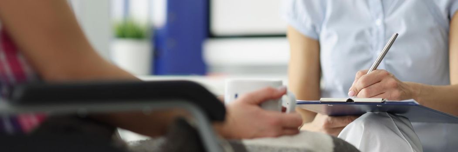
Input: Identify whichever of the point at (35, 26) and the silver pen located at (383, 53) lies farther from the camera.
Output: silver pen located at (383, 53)
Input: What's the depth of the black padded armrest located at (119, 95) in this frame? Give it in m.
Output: 0.98
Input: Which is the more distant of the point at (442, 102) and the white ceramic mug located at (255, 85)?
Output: point at (442, 102)
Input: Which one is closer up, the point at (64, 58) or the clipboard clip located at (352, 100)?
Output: point at (64, 58)
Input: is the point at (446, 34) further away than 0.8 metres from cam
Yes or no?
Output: yes
